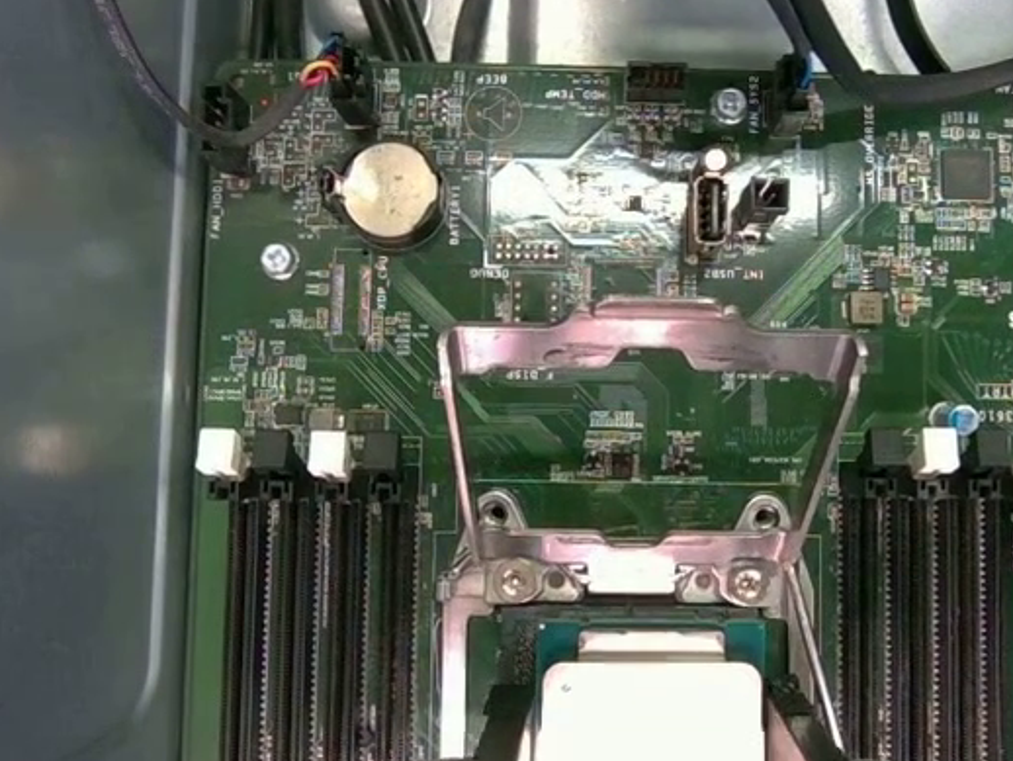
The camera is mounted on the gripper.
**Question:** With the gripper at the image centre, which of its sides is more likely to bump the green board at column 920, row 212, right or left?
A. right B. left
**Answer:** A

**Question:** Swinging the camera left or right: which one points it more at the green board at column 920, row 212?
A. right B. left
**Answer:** A

